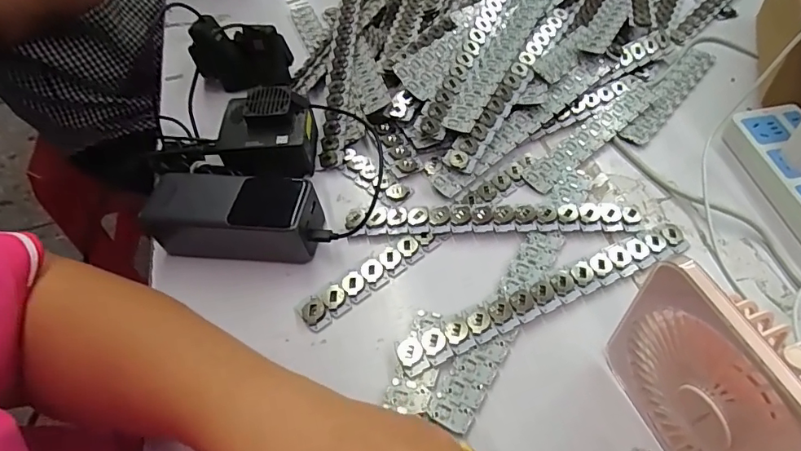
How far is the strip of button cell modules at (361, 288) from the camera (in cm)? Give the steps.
Endpoints: (304, 322), (433, 234)
Real size ≈ 12.6 cm
Apparent size = √((433 − 304)² + (322 − 234)²) = 156 px
Focal length ≈ 480 px
Distance = focal length × real size ÷ apparent size = 480 × 12.6 ÷ 156 = 38.8 cm
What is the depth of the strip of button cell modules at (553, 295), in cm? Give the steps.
Endpoints: (397, 360), (678, 229)
Real size ≈ 23.7 cm
Apparent size = √((678 − 397)² + (360 − 229)²) = 310 px
Distance = focal length × real size ÷ apparent size = 480 × 23.7 ÷ 310 = 36.7 cm
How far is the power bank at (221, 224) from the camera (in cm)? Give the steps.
Endpoints: (141, 212), (325, 223)
Real size ≈ 15.2 cm
Apparent size = √((325 − 141)² + (223 − 212)²) = 184 px
Distance = focal length × real size ÷ apparent size = 480 × 15.2 ÷ 184 = 39.7 cm
